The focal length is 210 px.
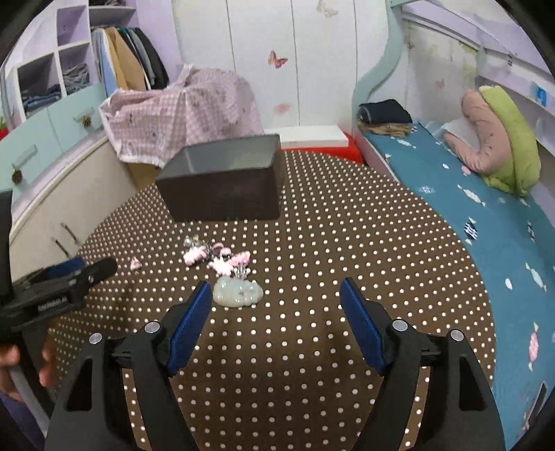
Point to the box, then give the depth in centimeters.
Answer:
(225,184), 21.6 centimeters

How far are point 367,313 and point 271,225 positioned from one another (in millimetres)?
170

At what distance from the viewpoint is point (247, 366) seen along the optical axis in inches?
5.36

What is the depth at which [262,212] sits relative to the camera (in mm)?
239

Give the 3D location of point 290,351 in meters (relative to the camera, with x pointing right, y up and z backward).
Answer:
(0.014, -0.090, -0.141)

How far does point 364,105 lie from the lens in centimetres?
109.3

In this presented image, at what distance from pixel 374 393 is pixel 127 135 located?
106.1cm

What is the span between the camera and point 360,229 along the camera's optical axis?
219 millimetres

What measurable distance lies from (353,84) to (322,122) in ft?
1.241

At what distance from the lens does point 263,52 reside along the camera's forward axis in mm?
1016

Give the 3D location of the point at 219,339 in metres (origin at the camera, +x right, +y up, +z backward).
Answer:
(-0.043, -0.088, -0.154)

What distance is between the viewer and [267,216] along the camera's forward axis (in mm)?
243

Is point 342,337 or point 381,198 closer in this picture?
point 342,337

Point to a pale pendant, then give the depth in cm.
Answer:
(238, 293), 17.4 cm

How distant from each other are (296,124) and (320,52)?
0.570 meters

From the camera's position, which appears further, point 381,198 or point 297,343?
point 381,198

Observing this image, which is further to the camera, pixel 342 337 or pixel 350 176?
pixel 350 176

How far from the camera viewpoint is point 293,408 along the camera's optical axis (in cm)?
10.9

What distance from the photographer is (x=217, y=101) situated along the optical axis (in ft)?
2.653
